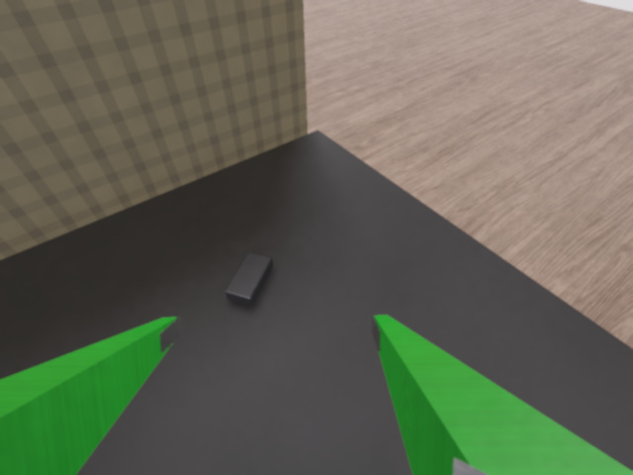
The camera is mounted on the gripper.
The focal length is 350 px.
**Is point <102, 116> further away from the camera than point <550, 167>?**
Nope.

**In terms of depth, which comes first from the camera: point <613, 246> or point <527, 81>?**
point <613, 246>

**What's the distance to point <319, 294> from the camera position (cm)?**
31.9

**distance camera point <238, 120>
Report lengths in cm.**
47.2

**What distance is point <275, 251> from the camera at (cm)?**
35.4

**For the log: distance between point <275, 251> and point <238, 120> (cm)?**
22.0

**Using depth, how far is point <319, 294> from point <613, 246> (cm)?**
147.6

